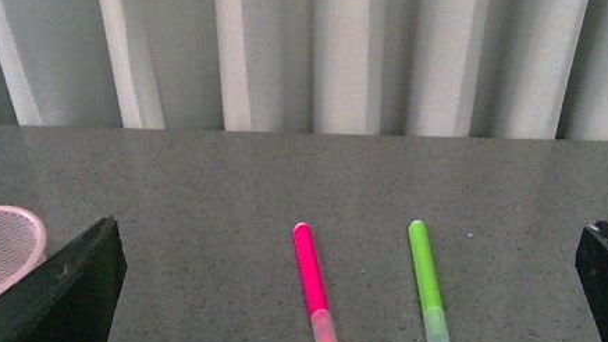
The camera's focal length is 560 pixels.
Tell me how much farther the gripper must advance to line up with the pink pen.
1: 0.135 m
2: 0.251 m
2
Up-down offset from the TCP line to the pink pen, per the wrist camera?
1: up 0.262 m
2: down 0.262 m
2
